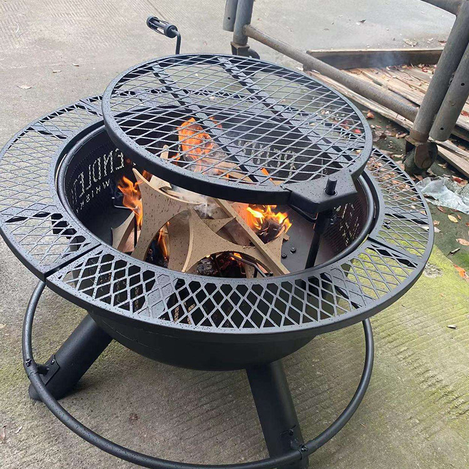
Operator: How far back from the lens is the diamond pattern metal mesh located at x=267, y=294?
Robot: 4.3 feet.
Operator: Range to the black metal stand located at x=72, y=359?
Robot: 4.9 feet.
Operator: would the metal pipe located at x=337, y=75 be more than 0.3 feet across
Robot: No.
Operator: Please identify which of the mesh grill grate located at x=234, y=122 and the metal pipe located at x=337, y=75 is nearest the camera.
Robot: The mesh grill grate.
